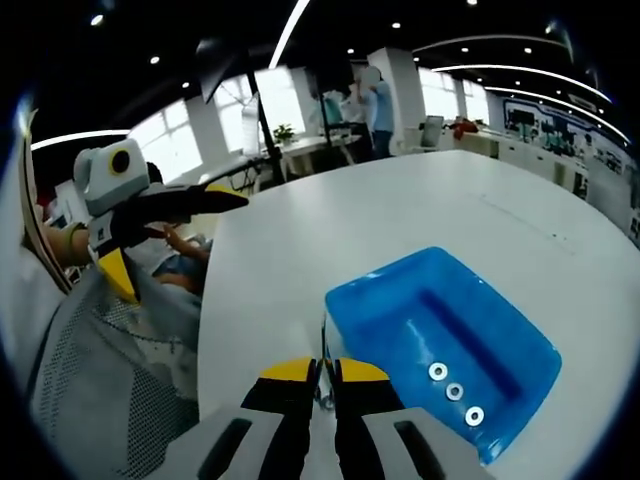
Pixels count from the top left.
1. Estimate how far from the lens point (394, 325) is. Answer in a sentence.
The camera sees point (394, 325) at a depth of 0.182 m.
2. What's the z-distance of point (241, 229) from the camera? Answer in a sentence.
Point (241, 229) appears at a camera distance of 0.440 m.
3. Along the viewing direction, how far away is point (213, 386)? Answer in a sentence.
The camera is separated from point (213, 386) by 0.157 m.
4. From the camera's point of view, which is nearer: point (326, 426) or point (474, 176)? Answer in a sentence.
From the camera's viewpoint, the closer of point (326, 426) and point (474, 176) is point (326, 426).
5. Tell which is farther away: point (481, 266) or point (435, 179). Answer in a sentence.
Ranking point (481, 266) and point (435, 179) by depth, the farther comes out as point (435, 179).
